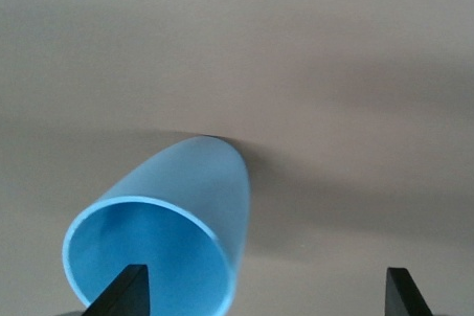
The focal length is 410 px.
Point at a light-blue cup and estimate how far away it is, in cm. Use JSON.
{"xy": [154, 232], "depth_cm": 23.9}
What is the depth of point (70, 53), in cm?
25.2
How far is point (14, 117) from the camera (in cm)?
26.9
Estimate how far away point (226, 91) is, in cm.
25.6
